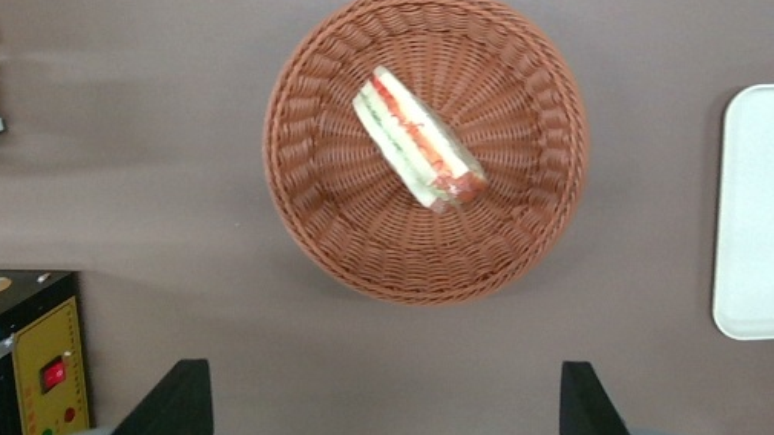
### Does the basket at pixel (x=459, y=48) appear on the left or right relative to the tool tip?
right

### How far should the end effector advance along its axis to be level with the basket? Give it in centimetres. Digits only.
42

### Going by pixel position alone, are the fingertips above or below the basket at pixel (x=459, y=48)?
below

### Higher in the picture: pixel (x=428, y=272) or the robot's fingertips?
pixel (x=428, y=272)

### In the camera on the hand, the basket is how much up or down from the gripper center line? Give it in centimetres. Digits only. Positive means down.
-11

